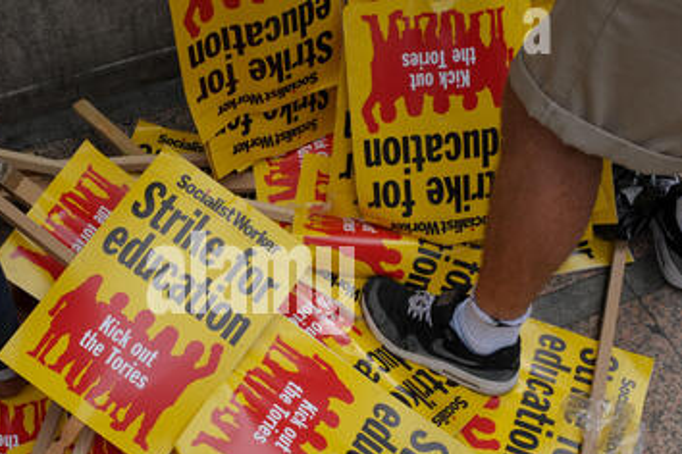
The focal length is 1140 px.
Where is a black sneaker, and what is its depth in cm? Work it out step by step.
Location: (434, 335)
Edges: (363, 291), (513, 385)
Apparent size = √((513 − 363)² + (385 − 291)²) = 177 px
Physical size ≈ 28.8 cm
Distance from the camera = focal length × physical size / apparent size = 1140 × 28.8 / 177 = 185.5 cm
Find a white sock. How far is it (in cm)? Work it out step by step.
Location: (484, 329)
Edges: (453, 320), (517, 339)
Apparent size = √((517 − 453)² + (339 − 320)²) = 67 px
Physical size ≈ 10.4 cm
Distance from the camera = focal length × physical size / apparent size = 1140 × 10.4 / 67 = 177.0 cm
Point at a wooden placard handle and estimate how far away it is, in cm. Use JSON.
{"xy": [602, 376], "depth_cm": 184.8}
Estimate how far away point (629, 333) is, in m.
1.961
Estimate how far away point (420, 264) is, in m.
1.919
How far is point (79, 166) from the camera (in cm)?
188.4
